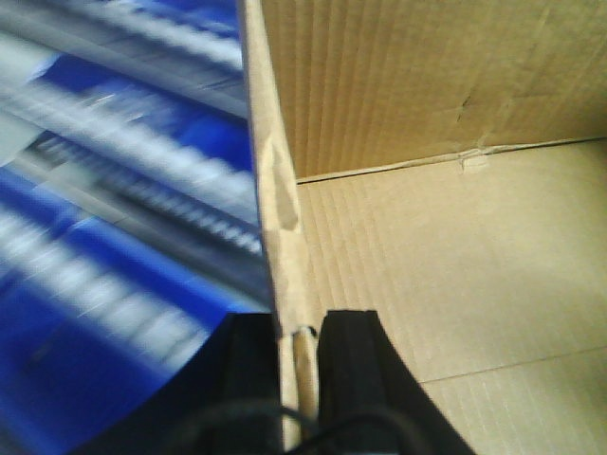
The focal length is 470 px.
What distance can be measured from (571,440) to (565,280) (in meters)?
0.094

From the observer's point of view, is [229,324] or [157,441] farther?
[229,324]

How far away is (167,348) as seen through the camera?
1.132 feet

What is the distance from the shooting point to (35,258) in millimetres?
410

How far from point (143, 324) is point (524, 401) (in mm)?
266

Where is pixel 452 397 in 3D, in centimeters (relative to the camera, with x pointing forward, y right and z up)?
(27.3, 9.1, -11.0)

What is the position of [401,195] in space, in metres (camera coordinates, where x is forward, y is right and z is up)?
(0.327, 0.075, 0.008)

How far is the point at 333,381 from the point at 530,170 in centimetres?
31.0

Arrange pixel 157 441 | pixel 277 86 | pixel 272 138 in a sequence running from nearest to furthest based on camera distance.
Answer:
pixel 157 441
pixel 272 138
pixel 277 86

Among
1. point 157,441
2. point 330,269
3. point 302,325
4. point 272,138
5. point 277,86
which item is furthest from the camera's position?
point 330,269

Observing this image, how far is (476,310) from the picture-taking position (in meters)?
0.291

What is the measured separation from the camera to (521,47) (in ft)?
0.855

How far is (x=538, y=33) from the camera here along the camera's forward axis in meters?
0.253

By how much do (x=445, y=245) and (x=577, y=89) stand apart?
129mm

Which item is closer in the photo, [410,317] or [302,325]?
[302,325]

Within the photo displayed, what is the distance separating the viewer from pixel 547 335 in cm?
28.6

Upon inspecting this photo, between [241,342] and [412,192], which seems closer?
[241,342]

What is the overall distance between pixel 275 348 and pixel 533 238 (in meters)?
0.279

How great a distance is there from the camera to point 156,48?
56.8 cm

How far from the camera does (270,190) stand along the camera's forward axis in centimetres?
10.6

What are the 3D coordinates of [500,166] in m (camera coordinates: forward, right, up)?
(0.339, 0.147, 0.029)

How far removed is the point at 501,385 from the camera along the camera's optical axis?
27.5 cm

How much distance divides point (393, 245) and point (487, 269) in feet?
0.199
